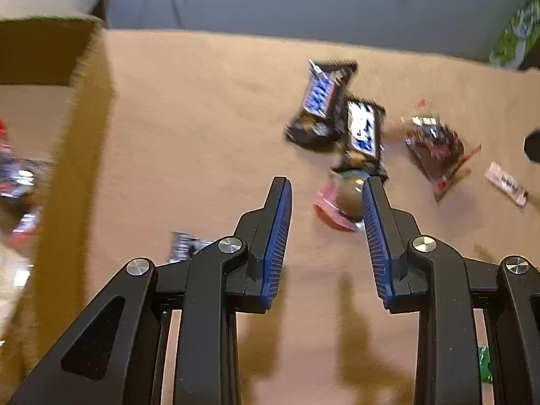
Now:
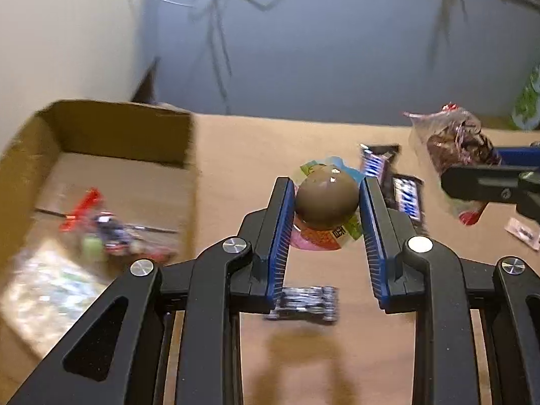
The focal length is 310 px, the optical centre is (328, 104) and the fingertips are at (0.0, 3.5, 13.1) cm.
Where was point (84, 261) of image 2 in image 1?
out of view
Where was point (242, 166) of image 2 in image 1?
[171, 88]
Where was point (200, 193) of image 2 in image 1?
[113, 118]
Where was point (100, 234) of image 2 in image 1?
out of view
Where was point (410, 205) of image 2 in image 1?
[365, 136]
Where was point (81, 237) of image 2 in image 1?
out of view
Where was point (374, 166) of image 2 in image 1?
[324, 86]
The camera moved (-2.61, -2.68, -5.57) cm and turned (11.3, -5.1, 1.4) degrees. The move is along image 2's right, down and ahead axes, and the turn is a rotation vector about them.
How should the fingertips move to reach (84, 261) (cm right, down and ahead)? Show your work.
Same point in image 1: out of view, so can't triangulate
Estimated depth ≈ 13.1 cm
Right of the camera ≈ -15.4 cm
Down from the camera ≈ 10.0 cm
Offset = (right, down, depth) - fingertips = (-15.4, 10.0, 13.1) - (0.0, 3.5, 13.1) = (-15.4, 6.5, 0.0) cm
Between the fingers? no
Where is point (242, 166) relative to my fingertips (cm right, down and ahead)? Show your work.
Same point in image 1: (171, 88)
Lens distortion: too large to triangulate
Estimated depth ≈ 28.5 cm
Right of the camera ≈ -8.3 cm
Down from the camera ≈ 6.0 cm
Offset = (right, down, depth) - fingertips = (-8.3, 6.0, 28.5) - (0.0, 3.5, 13.1) = (-8.3, 2.5, 15.4) cm
Between the fingers? no
